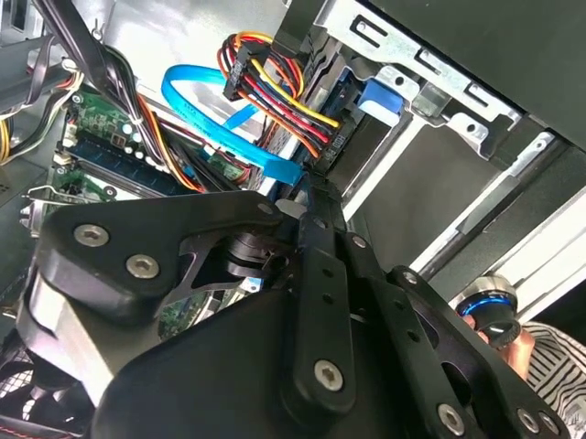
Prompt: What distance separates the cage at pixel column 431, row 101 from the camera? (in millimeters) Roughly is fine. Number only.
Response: 144

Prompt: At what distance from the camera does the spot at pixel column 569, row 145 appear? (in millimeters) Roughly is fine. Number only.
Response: 132

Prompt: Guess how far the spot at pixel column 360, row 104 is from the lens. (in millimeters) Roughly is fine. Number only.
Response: 139

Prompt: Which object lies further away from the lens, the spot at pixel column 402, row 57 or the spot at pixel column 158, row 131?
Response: spot at pixel column 158, row 131

